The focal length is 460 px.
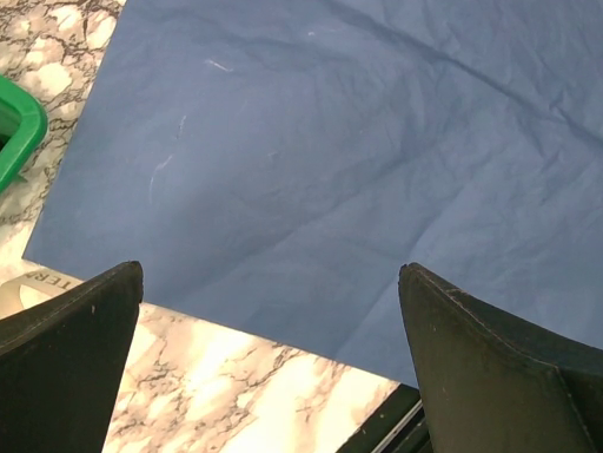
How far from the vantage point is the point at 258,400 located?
0.366m

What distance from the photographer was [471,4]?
38.7 cm

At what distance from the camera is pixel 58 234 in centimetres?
32.1

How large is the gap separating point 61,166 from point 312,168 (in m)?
0.184

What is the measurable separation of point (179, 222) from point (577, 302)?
36.1 centimetres

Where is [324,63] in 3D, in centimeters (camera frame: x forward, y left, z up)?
(36.0, -1.8, 12.8)

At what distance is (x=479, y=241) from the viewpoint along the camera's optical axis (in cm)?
40.3

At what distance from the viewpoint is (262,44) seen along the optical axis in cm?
34.7

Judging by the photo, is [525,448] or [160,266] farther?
[160,266]

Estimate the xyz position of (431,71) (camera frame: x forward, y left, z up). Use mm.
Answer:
(382, -108, 129)

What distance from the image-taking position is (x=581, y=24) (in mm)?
414

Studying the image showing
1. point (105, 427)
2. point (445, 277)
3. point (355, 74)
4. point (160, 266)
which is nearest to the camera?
point (105, 427)

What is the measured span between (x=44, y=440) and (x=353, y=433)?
33.7cm

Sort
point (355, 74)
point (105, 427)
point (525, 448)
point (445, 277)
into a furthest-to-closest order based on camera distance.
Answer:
point (445, 277)
point (355, 74)
point (105, 427)
point (525, 448)

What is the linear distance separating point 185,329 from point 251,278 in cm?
6.2

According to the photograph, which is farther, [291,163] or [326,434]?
[326,434]

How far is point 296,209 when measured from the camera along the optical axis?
1.188ft

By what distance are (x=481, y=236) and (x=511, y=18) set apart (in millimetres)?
191

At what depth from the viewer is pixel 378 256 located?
38.1 cm

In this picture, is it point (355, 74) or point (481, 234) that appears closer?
point (355, 74)

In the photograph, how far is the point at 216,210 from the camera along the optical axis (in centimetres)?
34.7

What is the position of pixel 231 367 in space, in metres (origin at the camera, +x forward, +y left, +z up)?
(0.358, 0.054, -0.109)

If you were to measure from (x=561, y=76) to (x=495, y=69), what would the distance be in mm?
68
